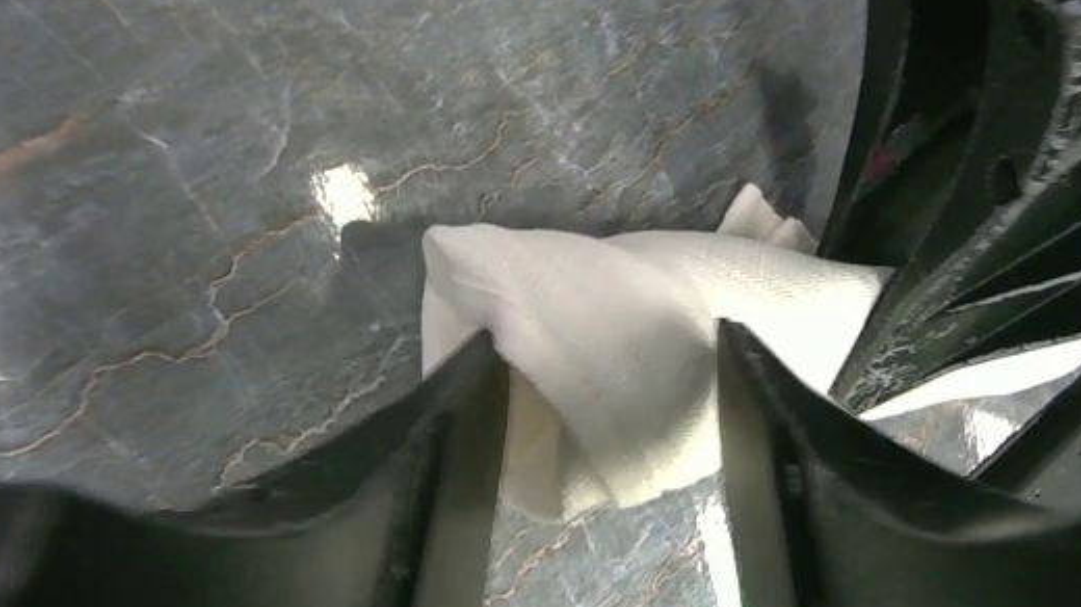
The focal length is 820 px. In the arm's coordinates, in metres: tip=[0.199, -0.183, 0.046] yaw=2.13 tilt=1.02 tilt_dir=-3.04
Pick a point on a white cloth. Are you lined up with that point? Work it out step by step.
White cloth: at (601, 323)
Going straight down, the gripper lands at: (612, 343)
Error right in the image ≈ -0.004 m
Error up in the image ≈ 0.005 m
Image right, in the arm's axes = (cos(yaw), sin(yaw)) = (cos(2.13), sin(2.13)) = (-0.531, 0.848)
Image up, in the arm's axes = (-sin(yaw), cos(yaw)) = (-0.848, -0.531)
Move = error right * image right + error up * image up = -0.004 * (-0.531, 0.848) + 0.005 * (-0.848, -0.531) = (-0.002, -0.006) m
Goal = tip + move = (0.199, -0.183) + (-0.002, -0.006) = (0.197, -0.189) m
Distance to move = sqrt((-0.002)^2 + (-0.006)^2) = 0.006 m
Lined up (within 0.02 m)? 0.006 < 0.02, so yes
